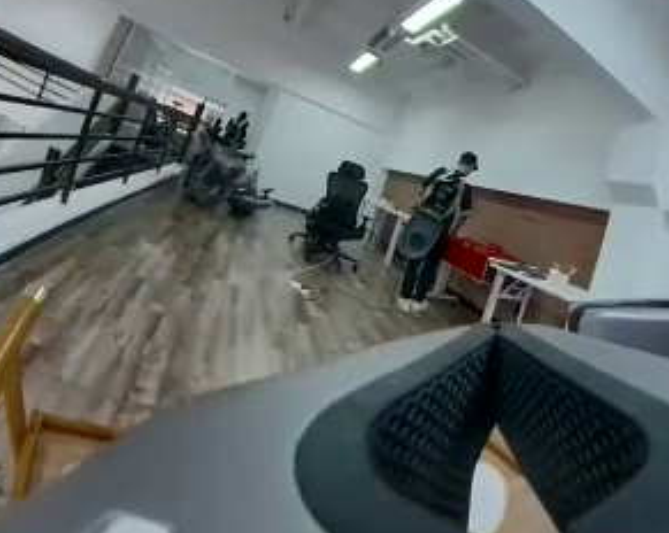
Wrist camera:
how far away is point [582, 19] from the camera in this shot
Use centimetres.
It's roughly 117.2 centimetres from the lens.
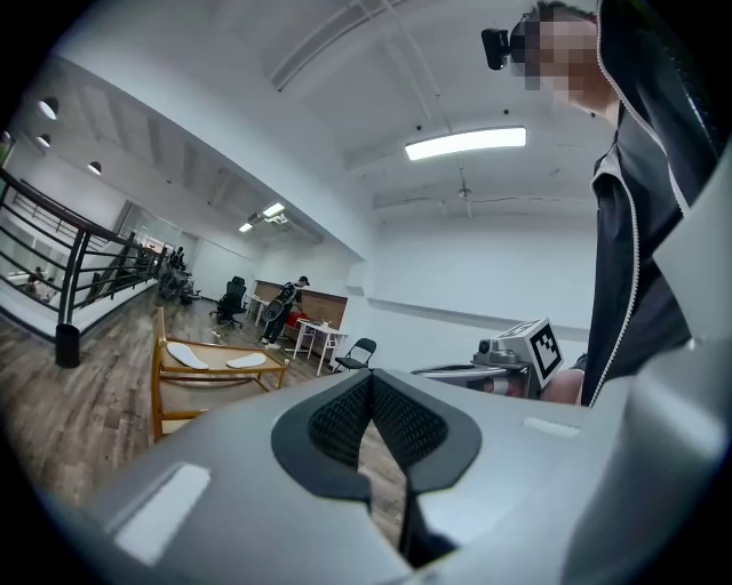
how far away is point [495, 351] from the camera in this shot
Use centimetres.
It's roughly 18.6 centimetres from the lens.
